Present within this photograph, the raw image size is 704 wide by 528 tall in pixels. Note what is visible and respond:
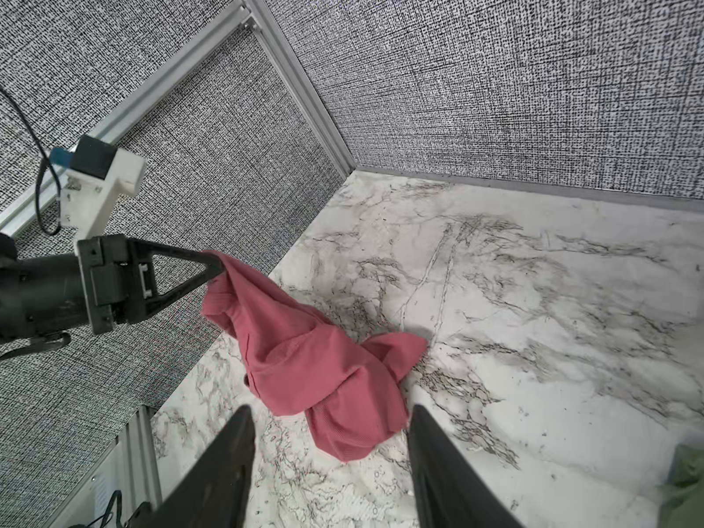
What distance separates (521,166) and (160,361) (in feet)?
2.58

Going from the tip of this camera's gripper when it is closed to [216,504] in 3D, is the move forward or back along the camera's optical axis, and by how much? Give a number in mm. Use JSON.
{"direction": "back", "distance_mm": 31}

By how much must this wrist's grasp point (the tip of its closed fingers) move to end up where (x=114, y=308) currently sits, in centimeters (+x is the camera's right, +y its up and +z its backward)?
(-17.3, 1.6, -11.8)

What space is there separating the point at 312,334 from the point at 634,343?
0.32 meters

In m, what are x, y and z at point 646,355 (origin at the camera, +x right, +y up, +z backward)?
(0.273, -0.079, -0.298)

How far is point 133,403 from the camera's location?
24.65 inches

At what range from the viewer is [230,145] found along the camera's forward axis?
0.61 metres

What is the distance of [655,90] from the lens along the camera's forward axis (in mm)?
305

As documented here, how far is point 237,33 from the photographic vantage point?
1.829 feet

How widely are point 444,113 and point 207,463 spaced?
52.8 cm

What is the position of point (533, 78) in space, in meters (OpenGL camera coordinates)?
(0.215, 0.209, -0.363)

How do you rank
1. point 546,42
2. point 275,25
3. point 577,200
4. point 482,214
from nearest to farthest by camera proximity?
1. point 546,42
2. point 577,200
3. point 482,214
4. point 275,25

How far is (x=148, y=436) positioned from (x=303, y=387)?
18.41 inches

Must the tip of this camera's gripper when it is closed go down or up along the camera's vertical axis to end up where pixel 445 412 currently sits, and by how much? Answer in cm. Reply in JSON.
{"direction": "down", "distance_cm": 11.0}

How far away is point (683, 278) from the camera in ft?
1.04

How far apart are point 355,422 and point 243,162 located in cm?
53.8

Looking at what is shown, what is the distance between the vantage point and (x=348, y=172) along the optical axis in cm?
78.3

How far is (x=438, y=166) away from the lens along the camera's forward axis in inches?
22.69

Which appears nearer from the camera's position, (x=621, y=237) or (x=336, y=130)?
(x=621, y=237)

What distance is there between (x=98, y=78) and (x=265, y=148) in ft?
0.99

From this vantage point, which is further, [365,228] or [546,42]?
[365,228]

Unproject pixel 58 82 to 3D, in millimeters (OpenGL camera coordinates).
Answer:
(-459, 265, -421)

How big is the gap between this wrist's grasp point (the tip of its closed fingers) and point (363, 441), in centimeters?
28.9

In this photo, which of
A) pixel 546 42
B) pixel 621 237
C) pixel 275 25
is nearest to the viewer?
pixel 546 42

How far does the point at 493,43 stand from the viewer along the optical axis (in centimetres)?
36.1

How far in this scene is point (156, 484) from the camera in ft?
1.61

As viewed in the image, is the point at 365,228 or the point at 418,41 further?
the point at 365,228
